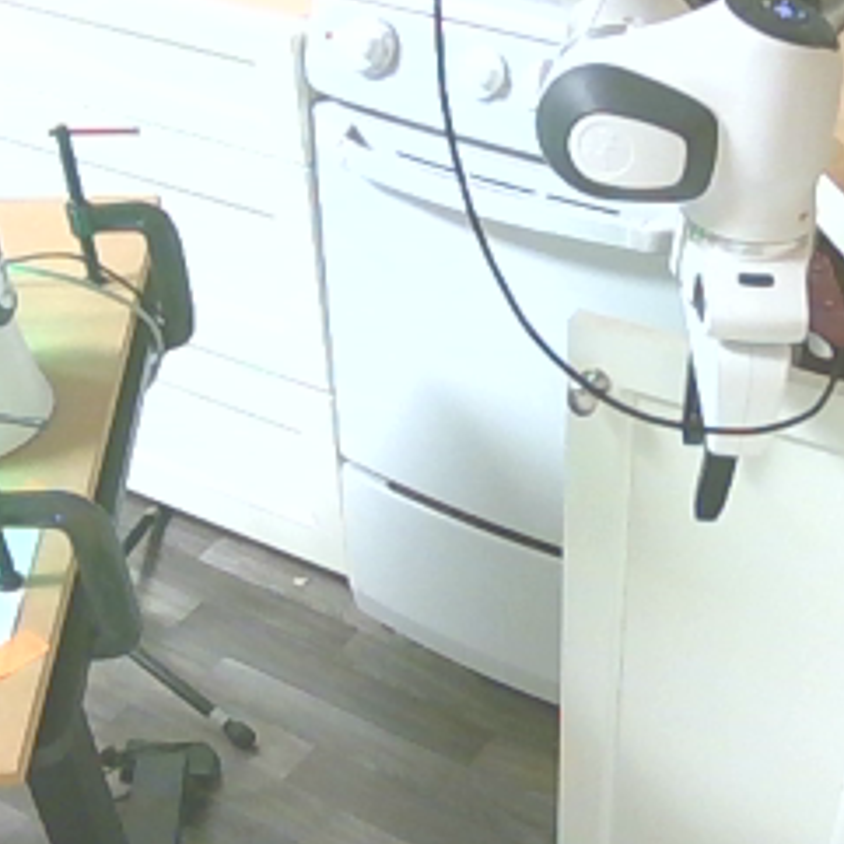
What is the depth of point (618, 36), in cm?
80.1
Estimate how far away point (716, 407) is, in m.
0.84
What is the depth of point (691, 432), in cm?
102.3
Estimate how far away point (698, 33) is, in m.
0.78
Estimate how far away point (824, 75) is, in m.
0.78
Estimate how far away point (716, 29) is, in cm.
77.4
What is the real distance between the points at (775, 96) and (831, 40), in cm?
4.6
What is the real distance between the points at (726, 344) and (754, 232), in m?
0.07
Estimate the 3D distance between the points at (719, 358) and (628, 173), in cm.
12.2
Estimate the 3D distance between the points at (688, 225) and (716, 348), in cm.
8.2
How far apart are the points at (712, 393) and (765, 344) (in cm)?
4.3
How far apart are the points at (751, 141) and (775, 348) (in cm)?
12.4
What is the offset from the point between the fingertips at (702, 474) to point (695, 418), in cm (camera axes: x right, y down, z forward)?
-0.4, -4.1, 1.8
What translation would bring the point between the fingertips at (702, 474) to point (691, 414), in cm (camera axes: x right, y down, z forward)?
-0.7, -4.4, 1.6
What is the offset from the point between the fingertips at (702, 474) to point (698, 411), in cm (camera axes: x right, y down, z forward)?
-0.2, -4.6, 1.4
